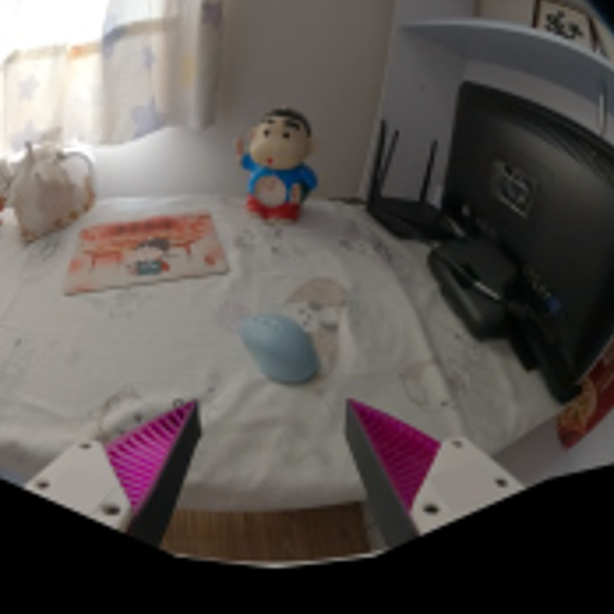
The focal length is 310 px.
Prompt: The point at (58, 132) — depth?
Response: 55.4 centimeters

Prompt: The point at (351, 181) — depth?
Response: 89.6 centimeters

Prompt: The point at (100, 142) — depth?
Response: 56.7 centimeters

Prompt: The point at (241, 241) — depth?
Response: 51.2 centimeters

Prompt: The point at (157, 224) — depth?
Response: 51.5 centimeters

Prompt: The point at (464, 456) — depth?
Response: 9.2 centimeters

